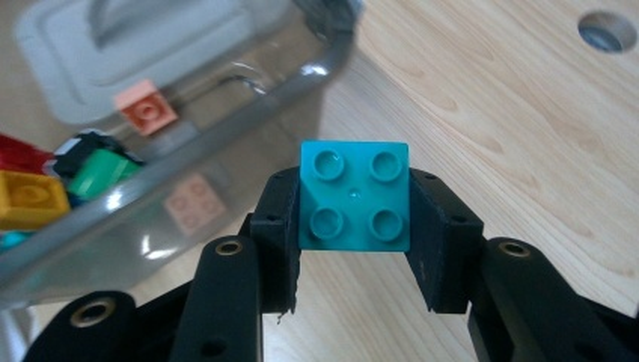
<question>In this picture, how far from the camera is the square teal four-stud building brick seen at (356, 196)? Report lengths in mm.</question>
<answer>Approximately 99 millimeters.</answer>
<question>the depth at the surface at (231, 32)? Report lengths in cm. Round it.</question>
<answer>Its depth is about 31 centimeters.</answer>
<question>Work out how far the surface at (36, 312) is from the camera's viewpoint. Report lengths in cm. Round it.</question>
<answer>It's about 23 centimeters away.</answer>
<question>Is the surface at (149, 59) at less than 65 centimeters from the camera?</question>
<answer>yep</answer>
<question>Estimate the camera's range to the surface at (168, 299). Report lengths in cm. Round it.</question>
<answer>7 centimeters.</answer>
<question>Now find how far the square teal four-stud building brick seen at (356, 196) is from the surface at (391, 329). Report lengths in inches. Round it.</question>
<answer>6 inches</answer>
